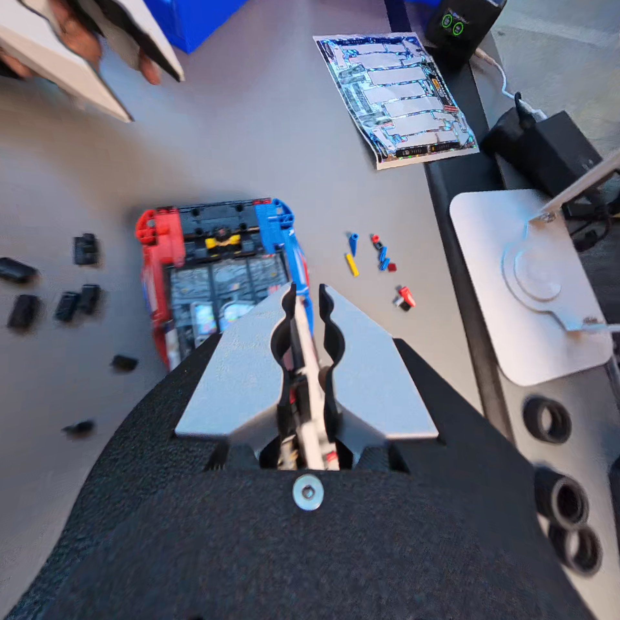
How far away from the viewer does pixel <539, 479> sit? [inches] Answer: around 9.5 in
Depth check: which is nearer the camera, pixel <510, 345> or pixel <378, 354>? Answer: pixel <378, 354>
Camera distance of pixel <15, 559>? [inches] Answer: around 6.5 in
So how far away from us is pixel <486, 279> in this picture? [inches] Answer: around 11.5 in
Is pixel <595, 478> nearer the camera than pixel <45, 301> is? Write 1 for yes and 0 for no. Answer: 0
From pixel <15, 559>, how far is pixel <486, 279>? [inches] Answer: around 17.7 in
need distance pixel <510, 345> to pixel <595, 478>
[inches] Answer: around 6.2 in
